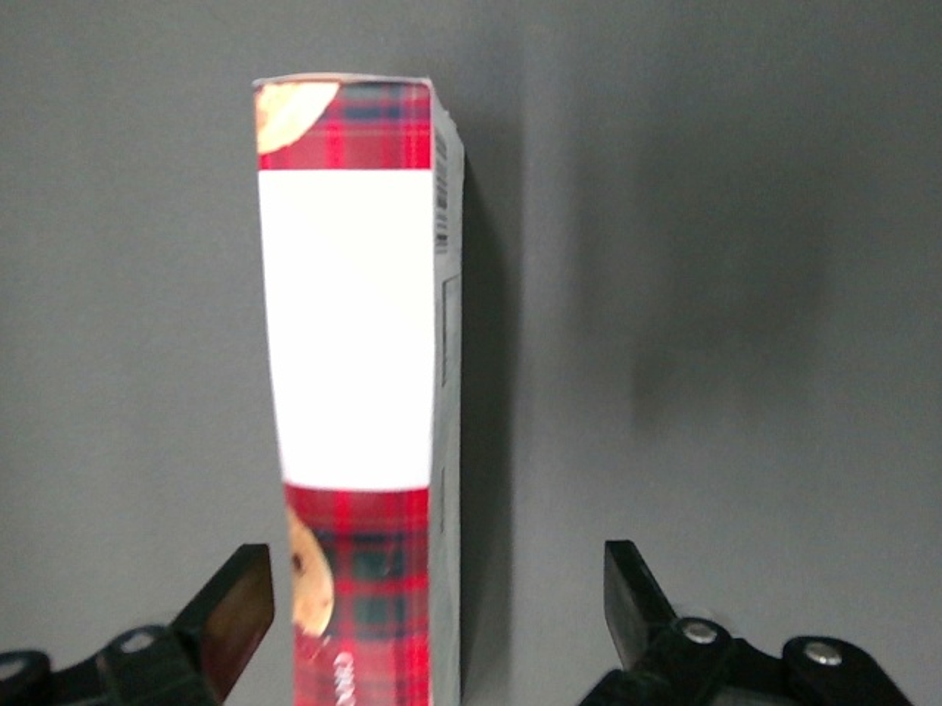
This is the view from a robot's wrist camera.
In a straight line, how far is the box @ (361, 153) from the fingertips? A rough figure will do. That's about 11 centimetres.
